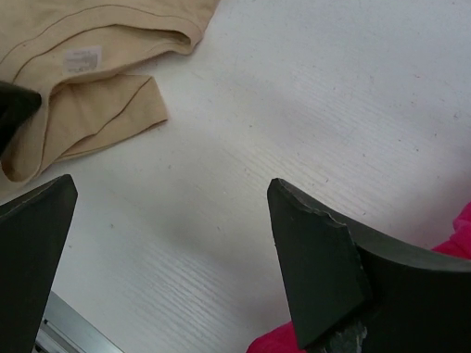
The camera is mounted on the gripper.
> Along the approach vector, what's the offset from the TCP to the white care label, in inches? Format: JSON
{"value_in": 6.8}
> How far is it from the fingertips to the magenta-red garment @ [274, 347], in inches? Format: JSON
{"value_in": 4.7}
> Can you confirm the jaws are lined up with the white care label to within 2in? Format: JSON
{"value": false}
